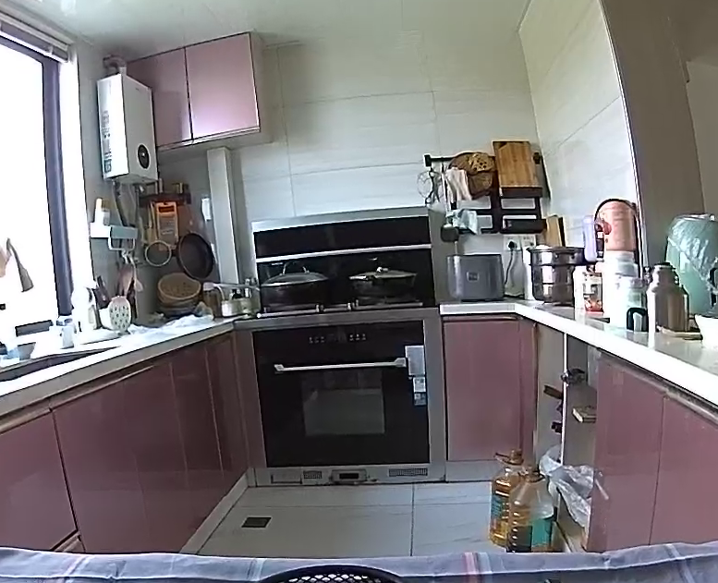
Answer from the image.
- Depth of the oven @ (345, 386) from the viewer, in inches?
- 97.2 inches.
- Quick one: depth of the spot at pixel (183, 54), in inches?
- 108.6 inches.
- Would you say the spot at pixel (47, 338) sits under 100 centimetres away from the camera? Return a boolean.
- False
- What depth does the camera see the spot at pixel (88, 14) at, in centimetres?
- 216.1 centimetres.
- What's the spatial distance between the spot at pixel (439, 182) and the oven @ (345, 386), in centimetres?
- 119.7 centimetres.
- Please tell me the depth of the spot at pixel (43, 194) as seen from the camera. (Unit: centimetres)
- 226.2 centimetres.
